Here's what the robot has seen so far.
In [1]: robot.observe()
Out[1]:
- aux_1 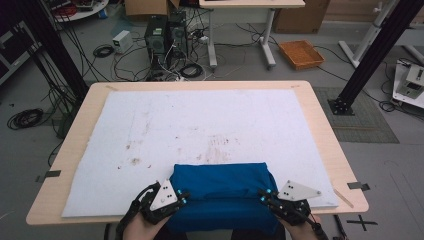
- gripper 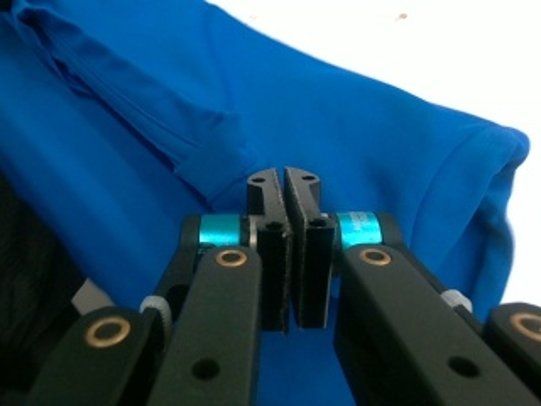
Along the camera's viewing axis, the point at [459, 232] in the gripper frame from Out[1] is 142 millimetres out.
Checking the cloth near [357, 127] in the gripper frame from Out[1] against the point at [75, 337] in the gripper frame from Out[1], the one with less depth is the point at [75, 337] in the gripper frame from Out[1].
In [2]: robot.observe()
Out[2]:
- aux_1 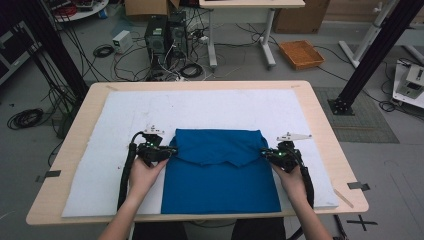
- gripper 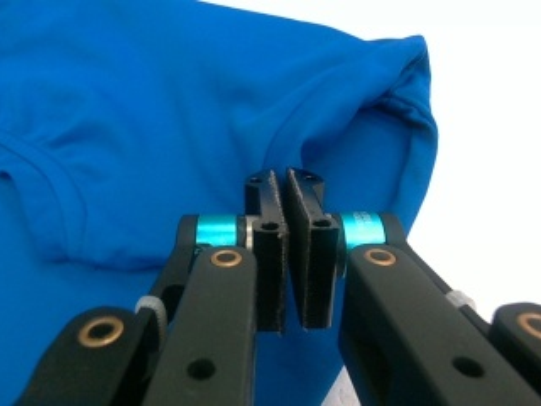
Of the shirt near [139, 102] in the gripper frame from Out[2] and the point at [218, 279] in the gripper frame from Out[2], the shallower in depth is the point at [218, 279] in the gripper frame from Out[2].
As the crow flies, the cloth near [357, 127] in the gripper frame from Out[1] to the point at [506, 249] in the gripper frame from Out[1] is 79 millimetres.
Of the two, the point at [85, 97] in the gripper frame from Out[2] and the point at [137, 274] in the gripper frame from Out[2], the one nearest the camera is the point at [137, 274] in the gripper frame from Out[2].
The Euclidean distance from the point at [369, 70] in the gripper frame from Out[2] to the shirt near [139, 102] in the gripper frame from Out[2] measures 110 millimetres.
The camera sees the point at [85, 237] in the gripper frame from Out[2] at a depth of 146 millimetres.
